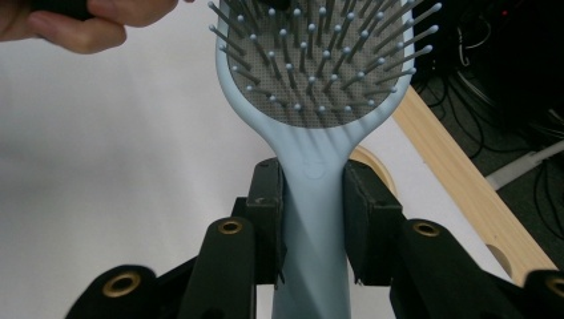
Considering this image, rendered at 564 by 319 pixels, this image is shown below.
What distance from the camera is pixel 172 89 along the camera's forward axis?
0.363 m

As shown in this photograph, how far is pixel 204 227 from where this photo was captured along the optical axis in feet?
0.958

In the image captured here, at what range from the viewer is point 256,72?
94 millimetres

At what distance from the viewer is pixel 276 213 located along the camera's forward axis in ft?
0.236

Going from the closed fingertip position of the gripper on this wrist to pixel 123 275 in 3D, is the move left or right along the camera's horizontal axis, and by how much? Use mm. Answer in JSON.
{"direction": "left", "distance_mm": 40}

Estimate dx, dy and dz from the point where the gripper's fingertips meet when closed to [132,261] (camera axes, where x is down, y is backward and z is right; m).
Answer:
(0.088, -0.154, -0.147)

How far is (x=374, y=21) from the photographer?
8.9 cm

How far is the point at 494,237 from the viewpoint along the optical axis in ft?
1.235

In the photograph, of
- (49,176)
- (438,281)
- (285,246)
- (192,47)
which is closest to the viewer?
(438,281)

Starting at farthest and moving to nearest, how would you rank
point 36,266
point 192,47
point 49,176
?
point 192,47 > point 49,176 > point 36,266

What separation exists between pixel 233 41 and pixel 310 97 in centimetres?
3.1

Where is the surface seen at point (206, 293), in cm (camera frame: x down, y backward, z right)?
(2.3, -4.9, -1.3)

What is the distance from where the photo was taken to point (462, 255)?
5.8 centimetres

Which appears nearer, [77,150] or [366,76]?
[366,76]

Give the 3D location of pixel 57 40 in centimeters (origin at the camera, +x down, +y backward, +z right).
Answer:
(-6.0, -14.4, -11.2)

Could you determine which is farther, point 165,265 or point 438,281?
point 165,265

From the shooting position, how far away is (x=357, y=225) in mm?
78

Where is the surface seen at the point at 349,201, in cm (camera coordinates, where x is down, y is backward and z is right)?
(1.3, -8.6, 2.0)

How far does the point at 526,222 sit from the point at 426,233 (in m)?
1.528

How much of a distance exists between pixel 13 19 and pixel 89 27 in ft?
0.115

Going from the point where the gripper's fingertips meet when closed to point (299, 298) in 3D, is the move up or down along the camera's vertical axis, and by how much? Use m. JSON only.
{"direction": "down", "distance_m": 0.035}

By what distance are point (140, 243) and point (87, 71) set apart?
22.8 cm

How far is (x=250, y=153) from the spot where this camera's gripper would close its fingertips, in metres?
0.234

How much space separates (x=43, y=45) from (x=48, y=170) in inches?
6.87

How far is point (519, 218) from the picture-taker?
1.206m

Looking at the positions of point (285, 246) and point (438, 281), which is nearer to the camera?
point (438, 281)

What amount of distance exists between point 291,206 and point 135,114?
1.013ft
